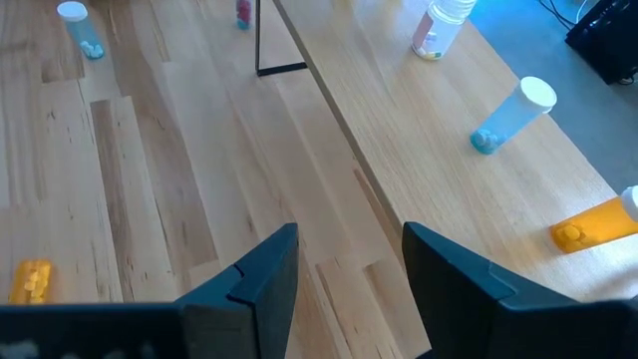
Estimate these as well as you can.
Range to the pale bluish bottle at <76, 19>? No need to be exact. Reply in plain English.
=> From the viewpoint of this photo, the pale bluish bottle at <76, 19> is 356 mm away.
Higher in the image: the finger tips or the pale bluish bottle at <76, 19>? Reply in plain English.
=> In the image, the pale bluish bottle at <76, 19> appears higher than the finger tips.
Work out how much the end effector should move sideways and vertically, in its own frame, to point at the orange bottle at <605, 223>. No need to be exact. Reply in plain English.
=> The sideways and vertical offset from the gripper's axis to the orange bottle at <605, 223> is 166 mm right and 42 mm down.
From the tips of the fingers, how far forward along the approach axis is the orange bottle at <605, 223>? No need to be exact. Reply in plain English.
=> To be level with the orange bottle at <605, 223>, the gripper must still advance 85 mm.
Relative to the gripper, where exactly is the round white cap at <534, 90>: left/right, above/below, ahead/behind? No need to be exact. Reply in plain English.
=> The displacement from the fingertips to the round white cap at <534, 90> in the end-effector frame is 127 mm right, 37 mm up and 124 mm forward.
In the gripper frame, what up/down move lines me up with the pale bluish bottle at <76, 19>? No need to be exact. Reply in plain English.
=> The up/down offset of the pale bluish bottle at <76, 19> from the tool axis, in the gripper's frame, is 98 mm up.
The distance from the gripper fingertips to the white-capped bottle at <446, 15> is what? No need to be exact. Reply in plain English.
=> Measured from the fingertips, the white-capped bottle at <446, 15> is 237 mm away.
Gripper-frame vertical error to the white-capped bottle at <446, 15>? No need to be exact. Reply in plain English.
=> In the gripper frame, the vertical correction needed to align with the white-capped bottle at <446, 15> is 90 mm up.
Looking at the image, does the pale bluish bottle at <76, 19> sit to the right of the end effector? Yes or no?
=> No.
